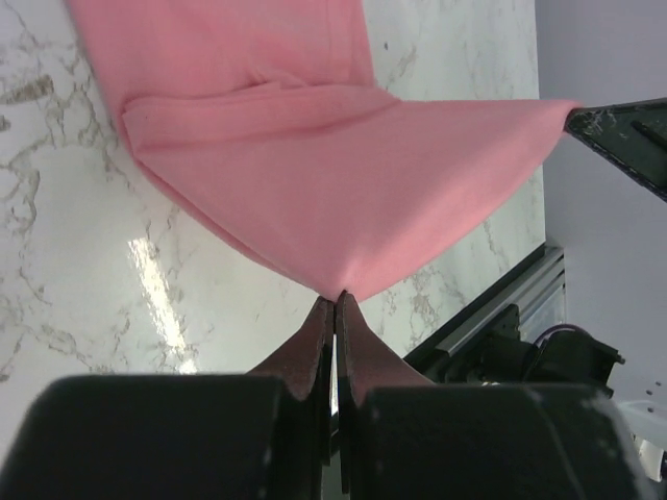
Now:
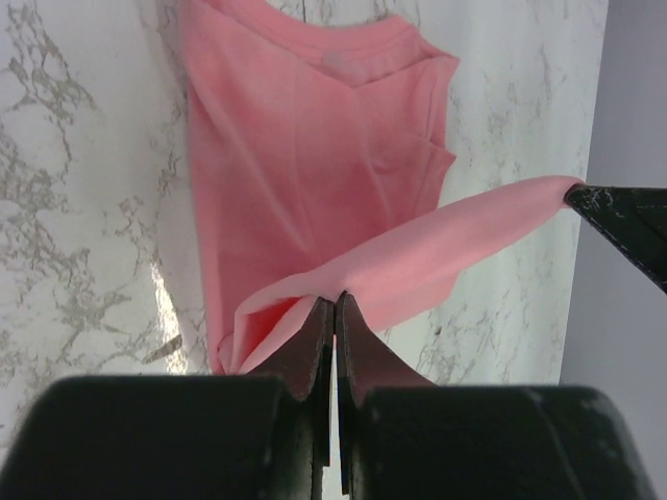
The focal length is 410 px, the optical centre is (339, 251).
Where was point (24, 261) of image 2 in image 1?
out of view
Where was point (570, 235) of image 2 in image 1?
[526, 59]
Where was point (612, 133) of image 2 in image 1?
out of view
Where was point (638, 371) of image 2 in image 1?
[620, 195]
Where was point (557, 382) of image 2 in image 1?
[541, 228]
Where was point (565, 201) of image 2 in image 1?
moved
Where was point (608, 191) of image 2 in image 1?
moved
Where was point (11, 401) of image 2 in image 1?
out of view
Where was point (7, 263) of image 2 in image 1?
out of view
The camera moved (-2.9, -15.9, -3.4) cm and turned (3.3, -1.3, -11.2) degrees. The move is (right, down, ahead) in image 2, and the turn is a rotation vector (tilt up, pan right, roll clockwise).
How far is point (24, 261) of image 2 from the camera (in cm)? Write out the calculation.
Match in image 1: out of view, so can't triangulate
Depth ≈ 19.7 cm
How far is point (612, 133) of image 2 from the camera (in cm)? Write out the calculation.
Match in image 1: out of view, so can't triangulate
Depth ≈ 62.9 cm
